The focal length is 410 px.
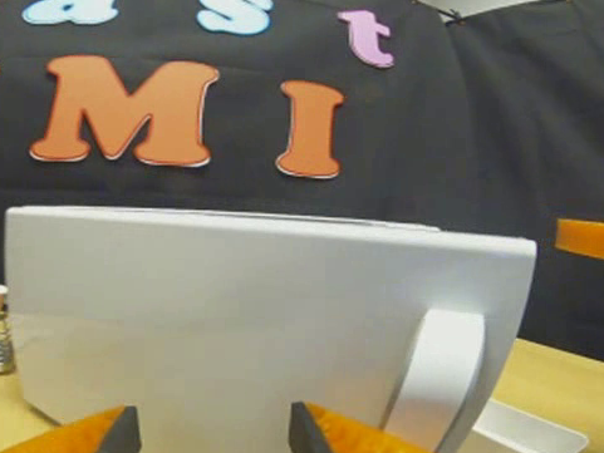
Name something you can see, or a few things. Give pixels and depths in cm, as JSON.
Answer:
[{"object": "door handle", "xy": [437, 375], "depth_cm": 13.0}]

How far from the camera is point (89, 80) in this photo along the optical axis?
70.8cm

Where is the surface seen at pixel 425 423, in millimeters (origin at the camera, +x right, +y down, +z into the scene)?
(51, 82, 131)

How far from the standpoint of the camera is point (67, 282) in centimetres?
23.3

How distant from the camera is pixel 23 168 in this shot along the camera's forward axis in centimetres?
66.8

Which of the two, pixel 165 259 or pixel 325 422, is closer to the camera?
pixel 325 422

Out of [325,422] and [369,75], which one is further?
[369,75]

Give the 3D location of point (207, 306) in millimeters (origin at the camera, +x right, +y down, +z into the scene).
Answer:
(-46, 46, 192)

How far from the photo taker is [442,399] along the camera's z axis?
0.129m

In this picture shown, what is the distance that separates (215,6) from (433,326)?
981 millimetres

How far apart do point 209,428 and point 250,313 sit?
3.64 inches

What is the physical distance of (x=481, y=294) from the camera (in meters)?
0.147

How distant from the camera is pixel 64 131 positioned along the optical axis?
696mm

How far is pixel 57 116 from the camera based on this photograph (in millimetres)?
685

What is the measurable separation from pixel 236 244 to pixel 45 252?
0.524ft

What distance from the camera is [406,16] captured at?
108.3 centimetres

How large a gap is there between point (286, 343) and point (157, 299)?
79 millimetres

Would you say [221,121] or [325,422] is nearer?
[325,422]
